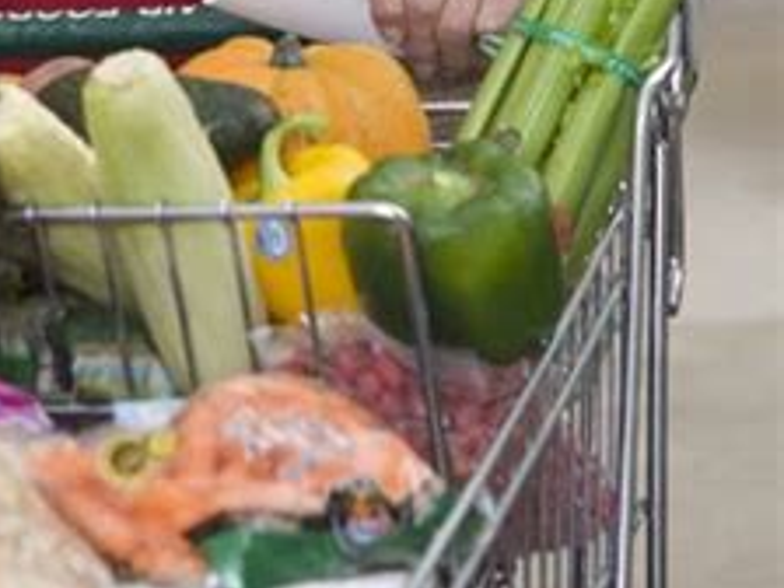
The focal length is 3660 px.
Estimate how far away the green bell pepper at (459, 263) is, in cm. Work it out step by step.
Edge pixels: (488, 141), (490, 366)
Real size ≈ 10.5 cm
Size in pixels = √((490 - 488)² + (366 - 141)²) = 225 px
Distance = focal length · real size / size in pixels = 3660 · 10.5 / 225 = 170.8 cm
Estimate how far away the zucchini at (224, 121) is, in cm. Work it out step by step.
Edge pixels: (187, 75), (238, 176)
Real size ≈ 5.8 cm
Size in pixels = √((238 - 187)² + (176 - 75)²) = 113 px
Distance = focal length · real size / size in pixels = 3660 · 5.8 / 113 = 187.9 cm
